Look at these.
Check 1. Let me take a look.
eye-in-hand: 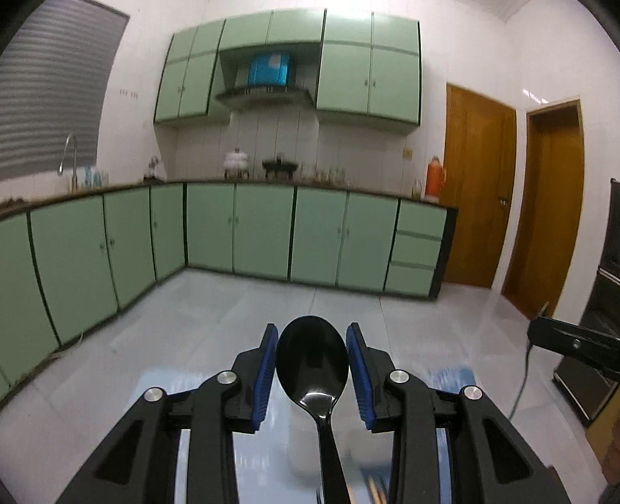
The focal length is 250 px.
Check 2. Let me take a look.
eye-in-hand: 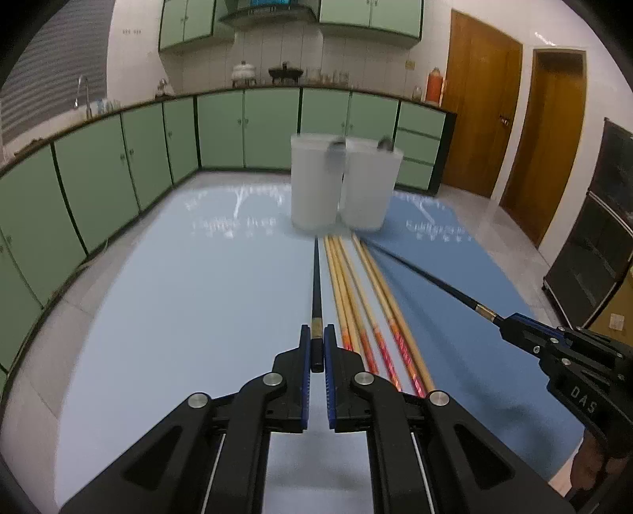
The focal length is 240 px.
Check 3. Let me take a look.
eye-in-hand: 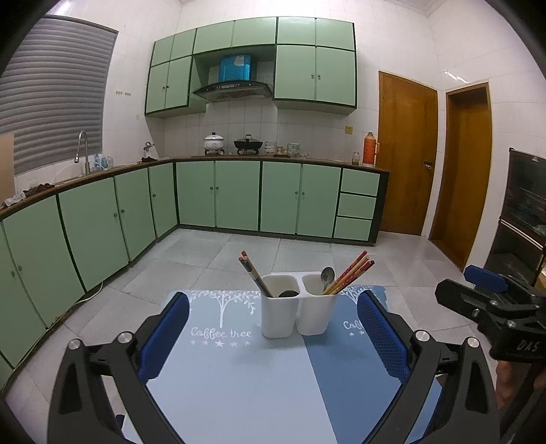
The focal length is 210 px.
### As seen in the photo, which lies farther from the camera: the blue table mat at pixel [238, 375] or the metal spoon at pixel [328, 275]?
The metal spoon, I'd say.

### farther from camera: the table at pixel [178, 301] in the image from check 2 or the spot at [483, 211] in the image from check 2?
The spot at [483, 211] in the image from check 2 is further away.

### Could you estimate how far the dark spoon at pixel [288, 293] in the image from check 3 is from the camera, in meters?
It's about 0.37 m away.

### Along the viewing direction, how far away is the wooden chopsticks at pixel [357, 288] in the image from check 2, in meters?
Roughly 0.26 m from the viewpoint.

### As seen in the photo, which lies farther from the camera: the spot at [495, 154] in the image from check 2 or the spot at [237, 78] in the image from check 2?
The spot at [495, 154] in the image from check 2 is further away.

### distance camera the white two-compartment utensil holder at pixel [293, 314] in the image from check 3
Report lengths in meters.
Close to 0.37 m.

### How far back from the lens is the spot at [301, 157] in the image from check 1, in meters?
Roughly 2.18 m.

